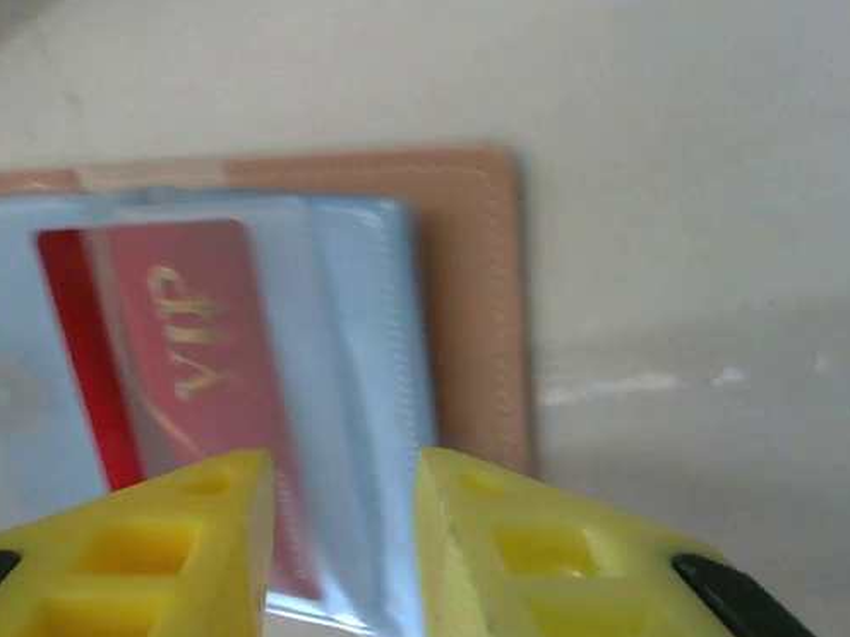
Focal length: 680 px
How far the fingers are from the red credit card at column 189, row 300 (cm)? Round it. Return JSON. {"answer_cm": 6}
